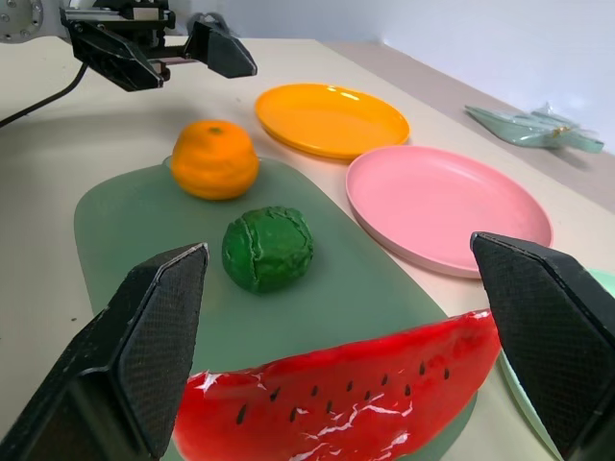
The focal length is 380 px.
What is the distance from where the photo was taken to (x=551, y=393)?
70 mm

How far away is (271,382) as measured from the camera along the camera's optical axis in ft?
0.46

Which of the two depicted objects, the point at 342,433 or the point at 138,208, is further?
the point at 138,208

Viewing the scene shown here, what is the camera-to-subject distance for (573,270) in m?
0.07

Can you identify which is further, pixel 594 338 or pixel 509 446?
pixel 509 446

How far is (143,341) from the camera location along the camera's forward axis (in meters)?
0.06

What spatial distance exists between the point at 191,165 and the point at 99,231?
8.9 cm

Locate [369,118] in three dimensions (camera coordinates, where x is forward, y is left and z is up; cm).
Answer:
(53.2, -9.4, 15.7)

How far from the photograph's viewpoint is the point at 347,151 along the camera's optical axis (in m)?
0.43

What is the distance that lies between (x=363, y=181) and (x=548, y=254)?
1.090 feet

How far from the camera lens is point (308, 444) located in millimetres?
151

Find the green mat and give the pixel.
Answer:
(126, 206)

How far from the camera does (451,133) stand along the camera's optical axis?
56.8cm

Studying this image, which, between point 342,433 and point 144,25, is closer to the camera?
point 342,433

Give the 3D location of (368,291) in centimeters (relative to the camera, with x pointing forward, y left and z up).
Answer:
(28.9, -5.0, -4.7)

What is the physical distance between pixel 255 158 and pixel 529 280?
286mm

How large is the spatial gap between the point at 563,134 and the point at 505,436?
0.47 metres

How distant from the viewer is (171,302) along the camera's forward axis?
0.07m
